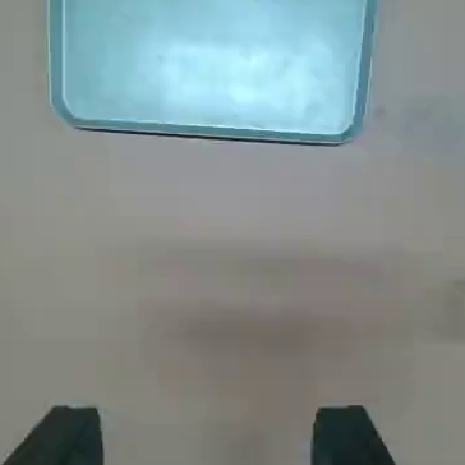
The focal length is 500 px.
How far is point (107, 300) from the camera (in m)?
0.604
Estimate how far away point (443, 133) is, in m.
0.553
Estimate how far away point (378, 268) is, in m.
0.588
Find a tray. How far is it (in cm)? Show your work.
Pixel: (245, 45)
Edges: (49, 46), (372, 46)
Apparent span = 372 - 49 = 323 px
Actual span ≈ 35.5 cm
Distance from the camera = focal length · actual span / apparent span = 500 · 35.5 / 323 = 55.0 cm
